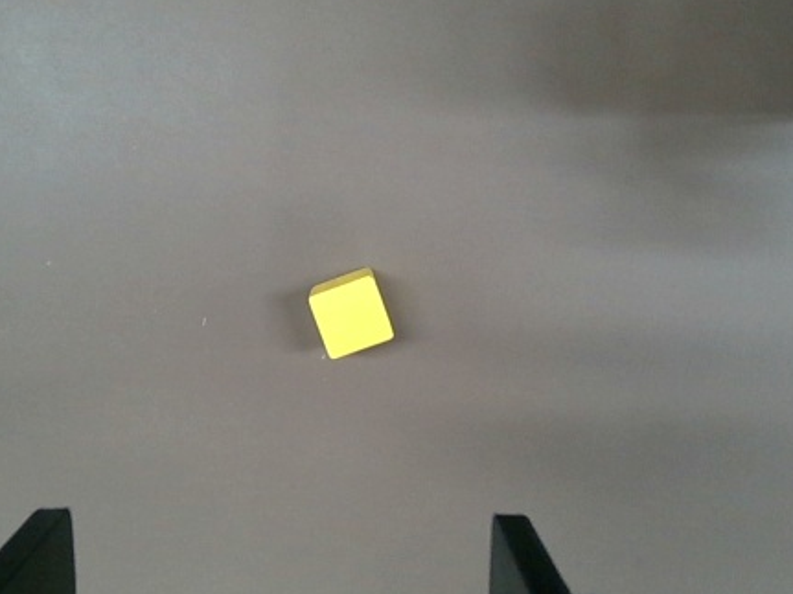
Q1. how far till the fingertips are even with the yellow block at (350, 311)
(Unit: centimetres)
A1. 34.6 centimetres

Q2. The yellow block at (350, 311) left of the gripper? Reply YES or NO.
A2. NO

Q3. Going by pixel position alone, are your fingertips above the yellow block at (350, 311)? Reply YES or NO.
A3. NO

